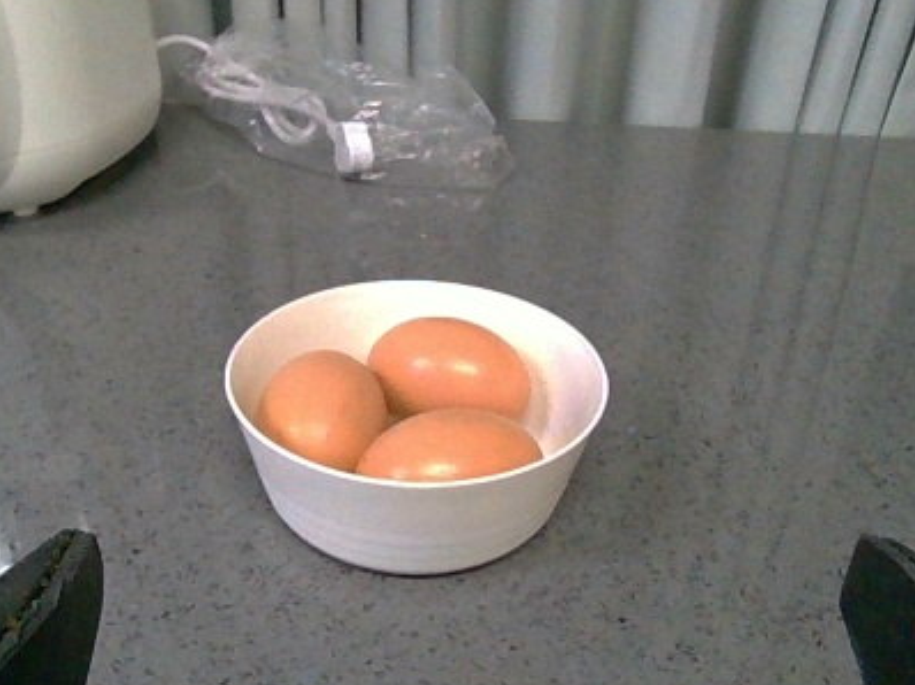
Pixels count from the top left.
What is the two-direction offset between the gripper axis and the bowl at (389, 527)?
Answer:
Left: 7 mm / down: 96 mm
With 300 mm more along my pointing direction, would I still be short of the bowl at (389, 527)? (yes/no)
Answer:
No
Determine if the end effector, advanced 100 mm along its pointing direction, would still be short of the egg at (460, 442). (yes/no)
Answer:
Yes
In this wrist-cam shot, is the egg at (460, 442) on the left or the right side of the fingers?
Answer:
Right
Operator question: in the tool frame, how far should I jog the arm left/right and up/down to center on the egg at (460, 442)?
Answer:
Right: 13 mm / down: 80 mm
